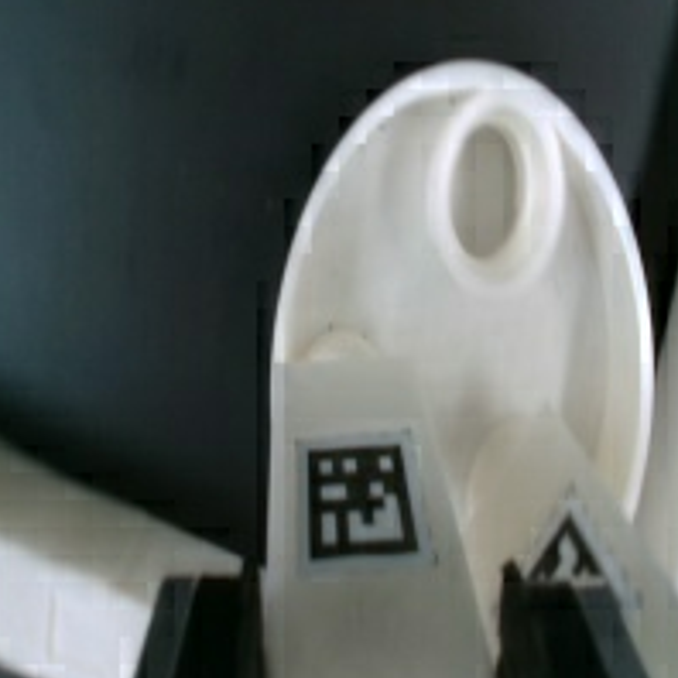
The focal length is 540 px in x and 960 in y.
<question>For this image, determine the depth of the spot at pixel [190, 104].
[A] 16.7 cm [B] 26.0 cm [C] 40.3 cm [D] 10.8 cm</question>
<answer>A</answer>
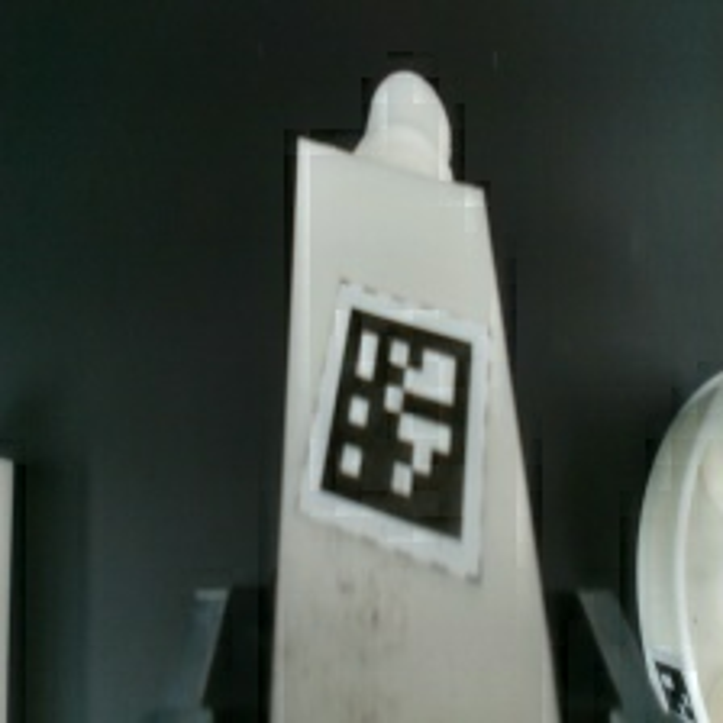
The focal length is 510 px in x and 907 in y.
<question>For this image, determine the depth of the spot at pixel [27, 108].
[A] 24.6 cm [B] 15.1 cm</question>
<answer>A</answer>
